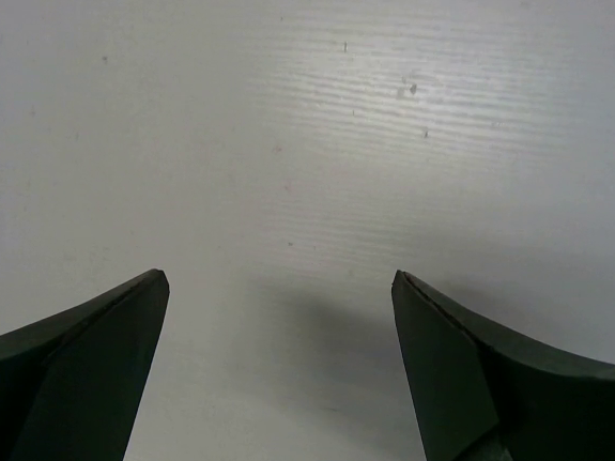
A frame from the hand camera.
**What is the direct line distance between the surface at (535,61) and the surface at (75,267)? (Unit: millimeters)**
296 mm

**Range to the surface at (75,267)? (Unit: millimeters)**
283 mm

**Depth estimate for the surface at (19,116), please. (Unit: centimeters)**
28.2 cm

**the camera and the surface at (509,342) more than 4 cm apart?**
yep

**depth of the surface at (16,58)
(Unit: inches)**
10.9 in

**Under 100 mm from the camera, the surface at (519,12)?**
nope

